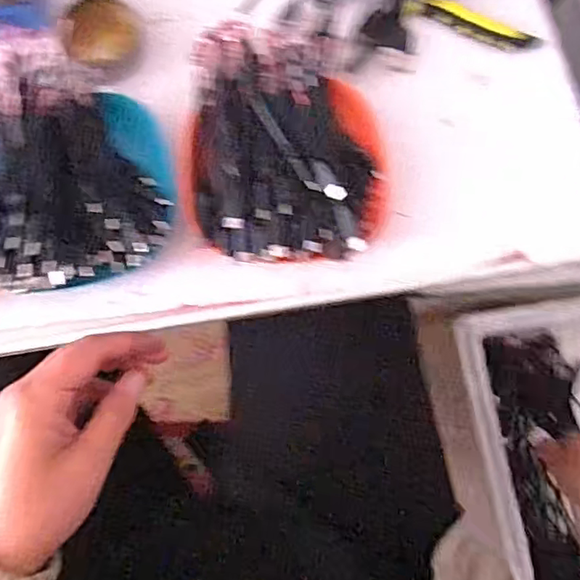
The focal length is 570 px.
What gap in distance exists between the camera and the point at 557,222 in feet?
1.375

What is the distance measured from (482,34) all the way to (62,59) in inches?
12.66

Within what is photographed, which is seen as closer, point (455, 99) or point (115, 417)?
point (115, 417)

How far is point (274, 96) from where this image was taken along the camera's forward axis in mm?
380

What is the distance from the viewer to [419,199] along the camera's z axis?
0.434 metres

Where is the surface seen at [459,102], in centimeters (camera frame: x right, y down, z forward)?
(13.1, -14.7, 43.7)

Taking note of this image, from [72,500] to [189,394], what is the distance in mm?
627

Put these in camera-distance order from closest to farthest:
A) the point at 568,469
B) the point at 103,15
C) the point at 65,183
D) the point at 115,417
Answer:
the point at 115,417
the point at 65,183
the point at 103,15
the point at 568,469

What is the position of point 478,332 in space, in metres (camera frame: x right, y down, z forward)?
(0.220, 0.045, 0.696)

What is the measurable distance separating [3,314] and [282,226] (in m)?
0.192

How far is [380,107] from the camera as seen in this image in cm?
43.3

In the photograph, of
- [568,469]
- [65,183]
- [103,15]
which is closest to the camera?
[65,183]

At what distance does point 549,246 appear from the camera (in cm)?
41.8

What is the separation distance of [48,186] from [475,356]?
52.6cm

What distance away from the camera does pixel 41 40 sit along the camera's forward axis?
37.8 cm

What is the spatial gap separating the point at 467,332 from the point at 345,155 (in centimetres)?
38.1

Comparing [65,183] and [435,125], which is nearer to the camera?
[65,183]

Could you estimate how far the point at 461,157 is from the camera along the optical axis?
0.434 metres

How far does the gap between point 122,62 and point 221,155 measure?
10.9 cm

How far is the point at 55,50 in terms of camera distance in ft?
1.243

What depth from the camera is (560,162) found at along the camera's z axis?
1.390ft

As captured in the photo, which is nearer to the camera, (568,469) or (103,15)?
(103,15)

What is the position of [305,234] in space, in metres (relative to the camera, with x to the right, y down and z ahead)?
(0.010, -0.038, 0.373)
